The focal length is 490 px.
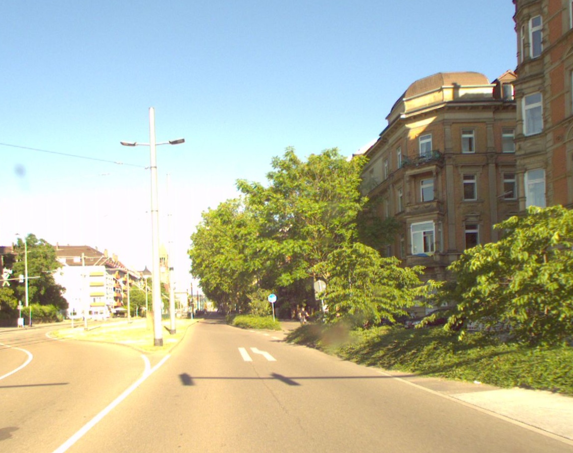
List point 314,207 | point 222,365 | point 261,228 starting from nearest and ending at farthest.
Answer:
point 222,365 → point 314,207 → point 261,228

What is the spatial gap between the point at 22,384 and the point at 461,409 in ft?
29.8

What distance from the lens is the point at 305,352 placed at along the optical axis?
17.3 meters

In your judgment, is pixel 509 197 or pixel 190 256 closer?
pixel 509 197

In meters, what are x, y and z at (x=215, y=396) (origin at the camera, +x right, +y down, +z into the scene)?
(-1.32, 3.06, 8.54)

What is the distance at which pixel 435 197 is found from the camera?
38.4 meters

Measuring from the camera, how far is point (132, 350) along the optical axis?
59.8ft

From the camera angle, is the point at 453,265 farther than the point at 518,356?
Yes

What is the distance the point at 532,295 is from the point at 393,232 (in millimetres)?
29562

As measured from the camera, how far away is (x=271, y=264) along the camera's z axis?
137ft

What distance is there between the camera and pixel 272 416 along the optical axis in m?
6.98

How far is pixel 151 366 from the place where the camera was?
42.2 feet

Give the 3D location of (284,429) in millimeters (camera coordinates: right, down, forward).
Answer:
(-41, 2657, 6266)

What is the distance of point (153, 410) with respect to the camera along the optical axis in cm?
719

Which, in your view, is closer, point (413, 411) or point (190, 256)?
point (413, 411)

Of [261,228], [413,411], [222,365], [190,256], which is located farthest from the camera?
[190,256]

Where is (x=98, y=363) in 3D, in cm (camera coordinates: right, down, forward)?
(-580, 410, 1394)

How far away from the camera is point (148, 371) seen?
38.9 feet

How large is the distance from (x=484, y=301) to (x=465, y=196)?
2955 cm

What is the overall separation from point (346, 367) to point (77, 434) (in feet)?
27.8

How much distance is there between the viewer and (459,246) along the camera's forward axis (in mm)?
38620

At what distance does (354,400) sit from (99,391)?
16.2 feet

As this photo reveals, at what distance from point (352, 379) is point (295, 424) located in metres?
4.58
